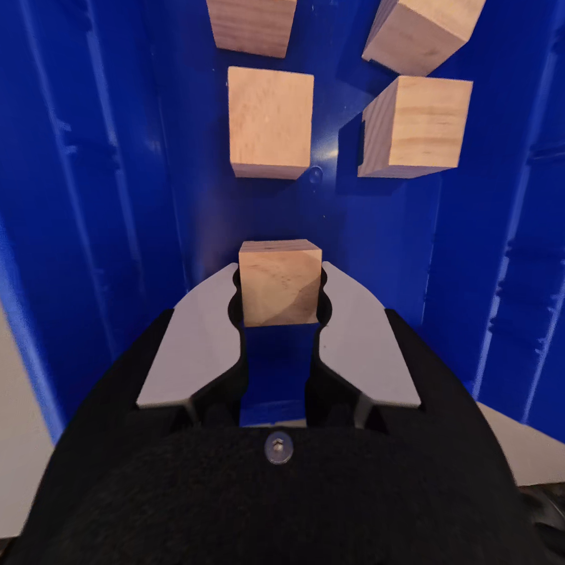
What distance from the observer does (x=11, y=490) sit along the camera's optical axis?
0.19m

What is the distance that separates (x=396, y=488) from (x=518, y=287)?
5.49 inches

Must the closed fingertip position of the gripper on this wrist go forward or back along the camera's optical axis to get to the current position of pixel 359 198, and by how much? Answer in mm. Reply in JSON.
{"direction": "forward", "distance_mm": 20}

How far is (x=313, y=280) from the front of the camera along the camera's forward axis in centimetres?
11.4

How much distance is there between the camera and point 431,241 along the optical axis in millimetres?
177

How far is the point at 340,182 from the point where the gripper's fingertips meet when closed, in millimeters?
72

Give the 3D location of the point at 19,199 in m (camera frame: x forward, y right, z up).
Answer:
(0.062, -0.068, 0.022)

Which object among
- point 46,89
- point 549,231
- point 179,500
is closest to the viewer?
point 179,500

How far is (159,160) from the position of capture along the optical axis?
13.4 centimetres

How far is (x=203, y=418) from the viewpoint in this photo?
0.07 m

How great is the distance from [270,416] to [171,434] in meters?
0.11

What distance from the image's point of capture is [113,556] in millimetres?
37

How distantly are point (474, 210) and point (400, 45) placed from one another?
0.10 metres

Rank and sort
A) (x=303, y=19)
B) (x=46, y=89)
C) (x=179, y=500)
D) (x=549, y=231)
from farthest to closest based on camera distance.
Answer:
(x=303, y=19), (x=549, y=231), (x=46, y=89), (x=179, y=500)

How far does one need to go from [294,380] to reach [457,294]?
0.13m

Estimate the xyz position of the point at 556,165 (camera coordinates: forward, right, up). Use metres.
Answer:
(0.109, 0.126, 0.054)

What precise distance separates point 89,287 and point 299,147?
0.11 metres

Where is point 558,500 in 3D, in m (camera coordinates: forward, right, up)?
(0.358, 0.416, -0.329)

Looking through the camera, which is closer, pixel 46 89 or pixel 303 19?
pixel 46 89

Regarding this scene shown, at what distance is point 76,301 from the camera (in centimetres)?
7.8

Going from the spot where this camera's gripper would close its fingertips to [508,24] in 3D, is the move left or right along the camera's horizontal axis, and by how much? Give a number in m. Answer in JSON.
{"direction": "right", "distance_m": 0.116}

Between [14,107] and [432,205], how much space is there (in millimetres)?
209

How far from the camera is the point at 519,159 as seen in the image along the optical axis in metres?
0.12

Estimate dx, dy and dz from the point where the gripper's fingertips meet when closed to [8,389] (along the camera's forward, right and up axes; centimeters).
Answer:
(2.8, -19.7, -8.7)

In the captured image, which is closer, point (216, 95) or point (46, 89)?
point (46, 89)

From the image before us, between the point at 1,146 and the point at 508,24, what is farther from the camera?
the point at 508,24

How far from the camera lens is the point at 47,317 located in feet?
0.23
